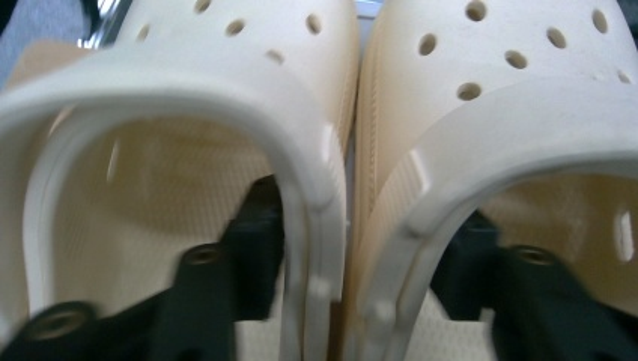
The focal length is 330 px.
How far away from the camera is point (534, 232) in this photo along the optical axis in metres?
0.134
